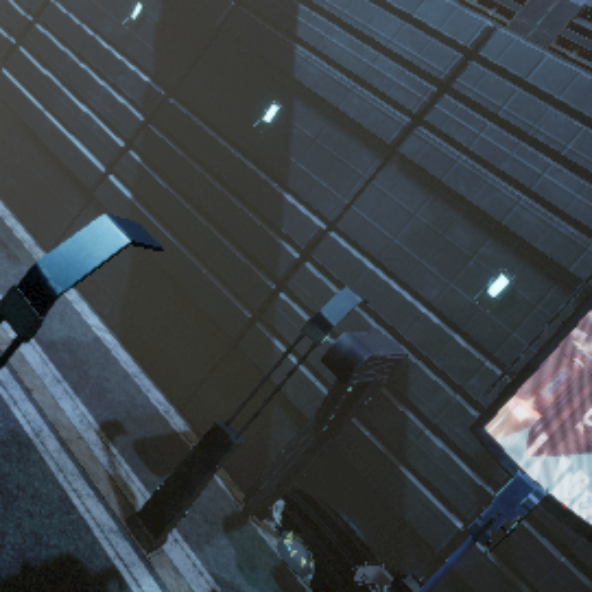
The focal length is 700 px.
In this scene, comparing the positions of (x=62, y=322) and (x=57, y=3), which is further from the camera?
(x=57, y=3)

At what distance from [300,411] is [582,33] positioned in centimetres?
1057

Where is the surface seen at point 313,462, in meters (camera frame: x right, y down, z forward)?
(0.20, 3.44, 16.82)

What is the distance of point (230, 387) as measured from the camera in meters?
17.9

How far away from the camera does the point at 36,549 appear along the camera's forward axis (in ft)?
35.5

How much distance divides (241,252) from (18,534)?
29.6 ft

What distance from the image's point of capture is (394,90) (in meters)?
16.8

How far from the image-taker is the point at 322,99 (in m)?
17.4

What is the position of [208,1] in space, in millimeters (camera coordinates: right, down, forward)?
(-2366, -8250, 18482)

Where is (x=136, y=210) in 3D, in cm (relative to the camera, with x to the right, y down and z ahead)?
(-438, -230, 1881)

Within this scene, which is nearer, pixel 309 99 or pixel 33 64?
pixel 309 99

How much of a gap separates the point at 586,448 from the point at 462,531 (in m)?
2.90

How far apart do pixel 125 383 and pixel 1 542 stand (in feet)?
23.2

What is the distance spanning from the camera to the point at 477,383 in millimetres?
16078

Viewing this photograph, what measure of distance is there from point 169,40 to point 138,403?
10012 mm

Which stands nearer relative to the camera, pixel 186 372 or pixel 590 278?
pixel 590 278

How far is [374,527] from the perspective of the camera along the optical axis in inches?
661

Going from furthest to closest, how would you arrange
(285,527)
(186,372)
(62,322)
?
1. (186,372)
2. (62,322)
3. (285,527)

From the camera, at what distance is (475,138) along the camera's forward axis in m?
16.2

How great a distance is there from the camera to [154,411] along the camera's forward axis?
17261mm

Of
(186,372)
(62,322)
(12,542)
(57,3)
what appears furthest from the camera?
(57,3)

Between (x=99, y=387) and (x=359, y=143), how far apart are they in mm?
8403

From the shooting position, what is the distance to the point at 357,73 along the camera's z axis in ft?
56.1
